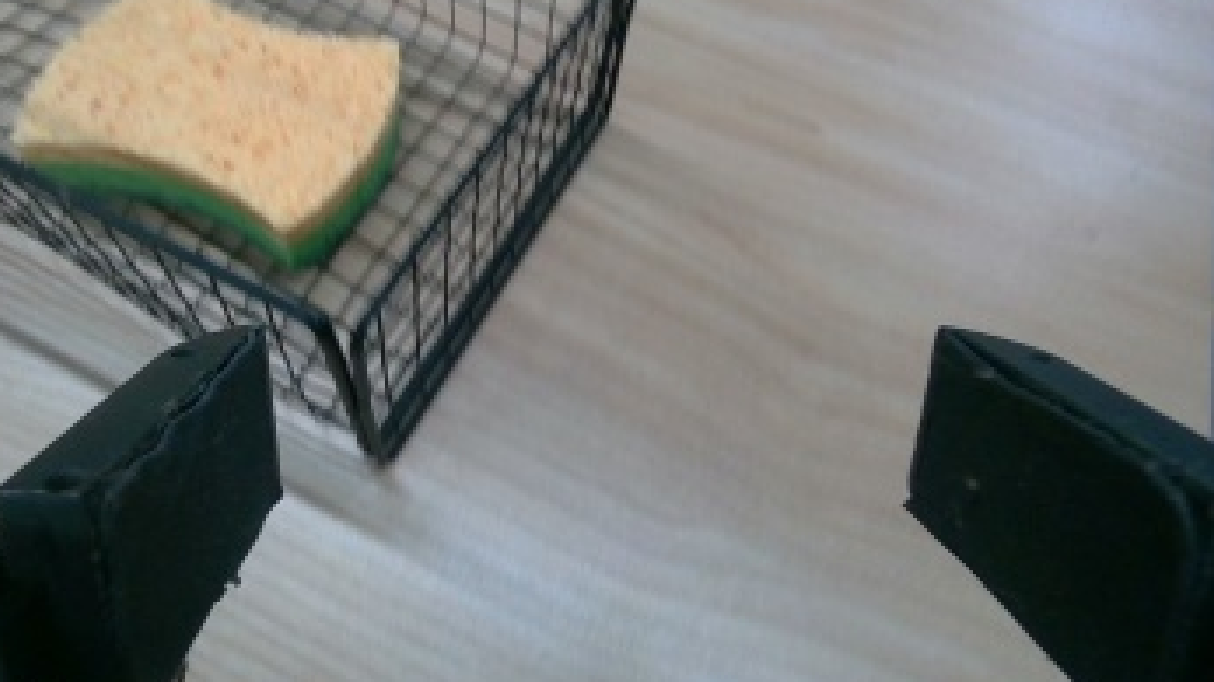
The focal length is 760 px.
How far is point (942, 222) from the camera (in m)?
0.252
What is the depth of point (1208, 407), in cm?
22.3
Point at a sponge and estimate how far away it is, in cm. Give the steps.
Position in the image: (215, 103)
Edges: (54, 60), (389, 171)
Apparent span = √((389 − 54)² + (171 − 60)²) = 353 px
Actual span ≈ 10.2 cm
Distance from the camera = focal length × actual span / apparent span = 760 × 10.2 / 353 = 22.0 cm
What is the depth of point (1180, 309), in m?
0.241
